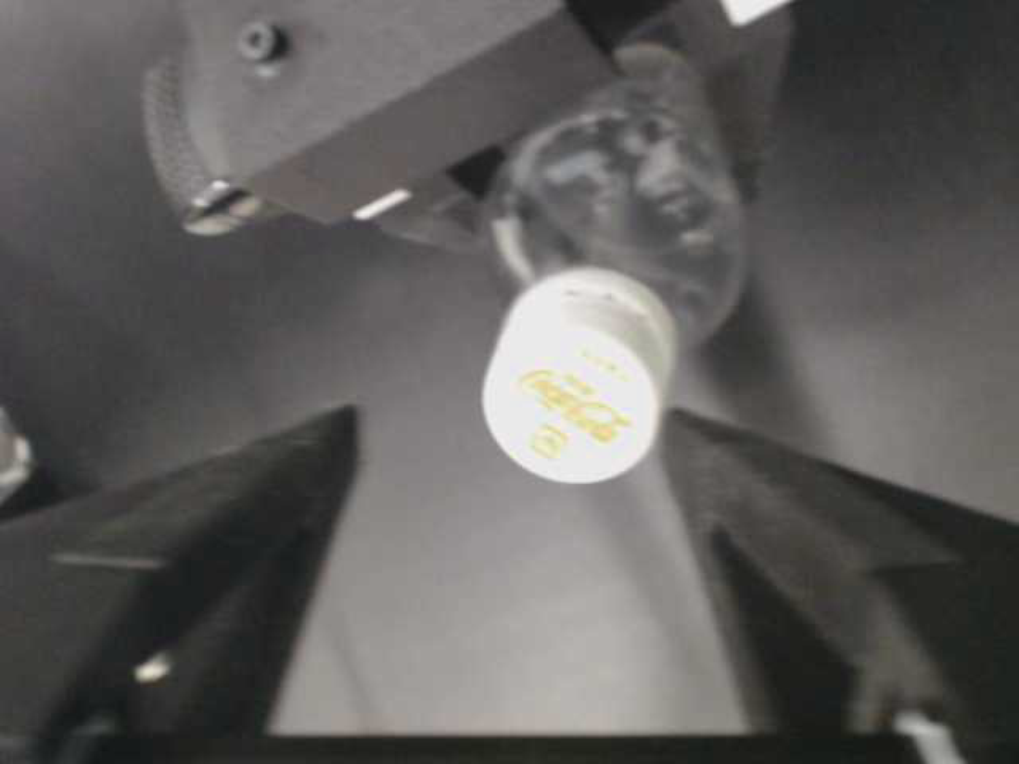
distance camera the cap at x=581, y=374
Around 169 millimetres.
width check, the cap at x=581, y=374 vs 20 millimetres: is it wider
Yes.
